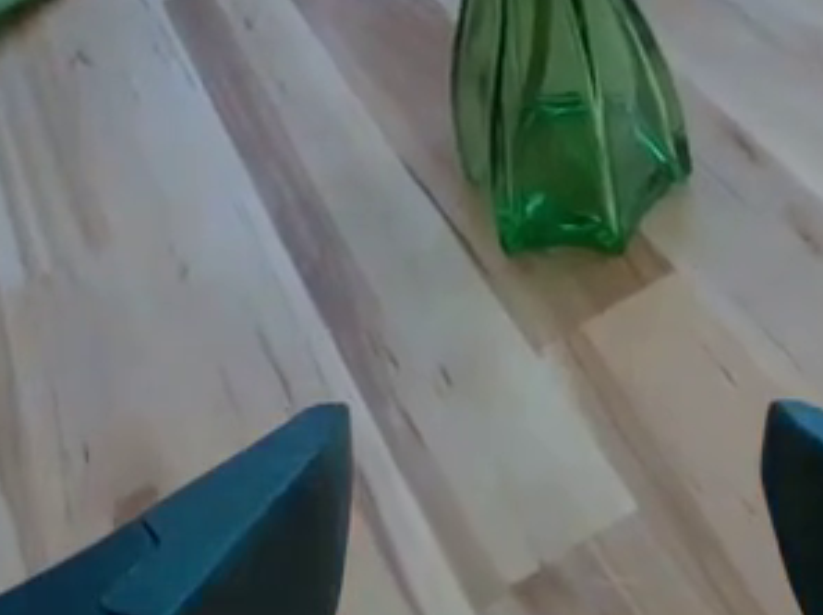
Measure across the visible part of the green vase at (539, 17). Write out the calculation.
Physical size ≈ 4.3 cm
Edge pixels: (457, 24), (639, 10)
Size in the image = √((639 − 457)² + (24 − 10)²) = 183 px
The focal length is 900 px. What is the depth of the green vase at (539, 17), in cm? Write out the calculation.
Depth = focal length × physical size / size in the image = 900 × 4.3 / 183 = 21.1 cm
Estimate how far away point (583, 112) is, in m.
0.218
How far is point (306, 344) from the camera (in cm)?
25.1
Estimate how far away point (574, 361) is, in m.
0.230
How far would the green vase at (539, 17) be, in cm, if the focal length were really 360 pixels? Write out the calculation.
Depth = focal length × physical size / size in the image = 360 × 4.3 / 183 = 8.5 cm
